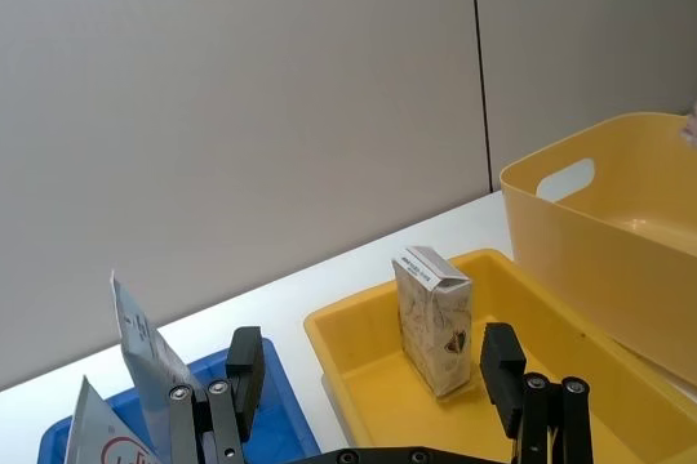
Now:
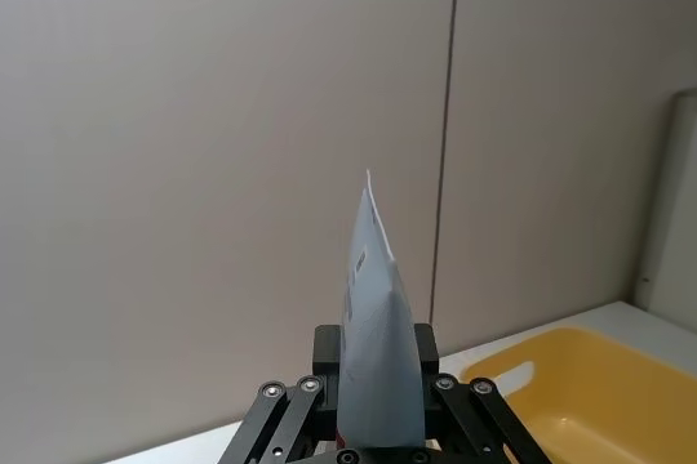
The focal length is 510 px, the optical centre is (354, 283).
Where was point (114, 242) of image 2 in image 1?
[144, 100]
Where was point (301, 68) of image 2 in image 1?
out of view
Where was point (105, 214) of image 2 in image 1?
[128, 72]
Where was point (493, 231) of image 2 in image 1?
[546, 35]
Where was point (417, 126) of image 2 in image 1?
out of view
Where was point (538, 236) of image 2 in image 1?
[604, 34]
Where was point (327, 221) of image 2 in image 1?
[351, 49]
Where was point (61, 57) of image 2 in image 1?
out of view
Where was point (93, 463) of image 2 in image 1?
[182, 315]
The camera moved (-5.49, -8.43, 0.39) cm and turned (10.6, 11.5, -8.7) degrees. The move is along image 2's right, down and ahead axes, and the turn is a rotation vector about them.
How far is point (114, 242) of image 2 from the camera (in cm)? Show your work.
Same point in image 1: (144, 100)
Lens distortion: small
Without the rotation = (144, 100) rotated by (-10.6, -11.5, 8.7) degrees = (54, 149)
Parallax in y = 149 - 242 = -93 px
Pixels from centre = 149 - 283 = -134 px
Depth = (focal length · move down - pixels from centre · move ahead) / parallax = (510 · (-8.43) - (-134) · 0.39) / (-93) = (-4299.3 - (-52.26)) / (-93) = -4247.04 / (-93) = 45.7 cm
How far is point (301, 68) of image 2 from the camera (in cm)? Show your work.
Same point in image 1: out of view, so can't triangulate
Estimated depth ≈ 48.2 cm
